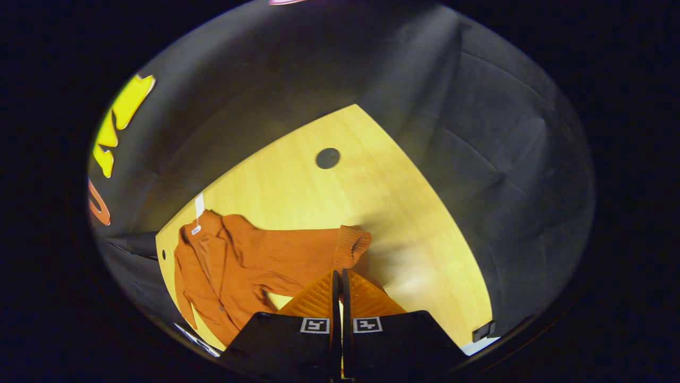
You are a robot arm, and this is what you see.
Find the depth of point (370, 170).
12.8 inches.
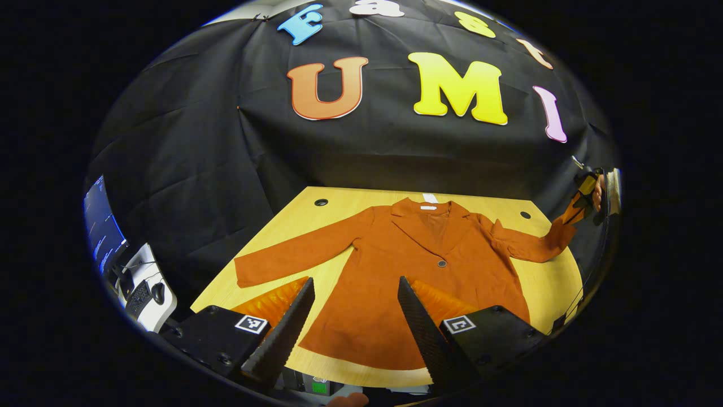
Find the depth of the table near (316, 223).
22.1 inches.
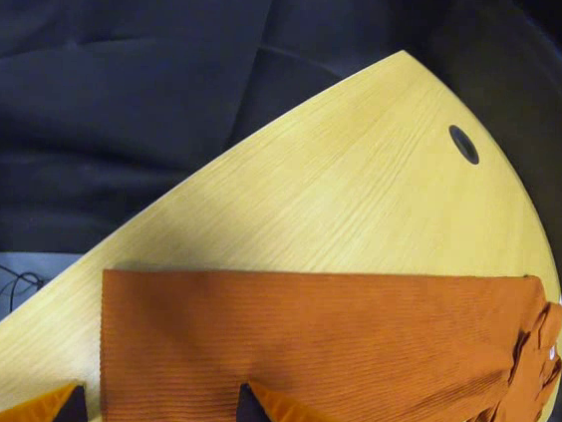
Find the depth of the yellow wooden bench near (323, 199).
7.7 inches.
